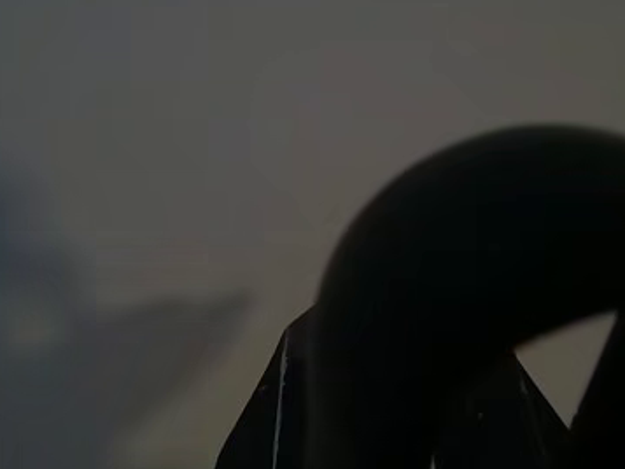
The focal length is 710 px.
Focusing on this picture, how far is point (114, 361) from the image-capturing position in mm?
224

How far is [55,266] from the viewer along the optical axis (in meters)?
0.199

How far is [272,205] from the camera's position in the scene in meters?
0.195

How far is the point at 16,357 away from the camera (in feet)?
0.719

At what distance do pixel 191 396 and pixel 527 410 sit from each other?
0.169 meters

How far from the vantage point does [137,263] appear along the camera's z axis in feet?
0.662

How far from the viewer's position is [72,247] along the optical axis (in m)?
0.196

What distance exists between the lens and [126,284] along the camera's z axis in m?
0.206

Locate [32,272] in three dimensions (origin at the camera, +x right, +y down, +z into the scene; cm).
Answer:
(-7.8, 1.0, 20.0)

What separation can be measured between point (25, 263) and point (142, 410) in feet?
0.228

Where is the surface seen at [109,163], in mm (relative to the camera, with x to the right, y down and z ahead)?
(-52, -18, 181)

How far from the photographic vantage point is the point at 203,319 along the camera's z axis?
218 mm

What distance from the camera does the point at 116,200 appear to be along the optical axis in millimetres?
188

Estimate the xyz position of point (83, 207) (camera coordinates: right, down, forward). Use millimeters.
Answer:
(-60, -7, 188)
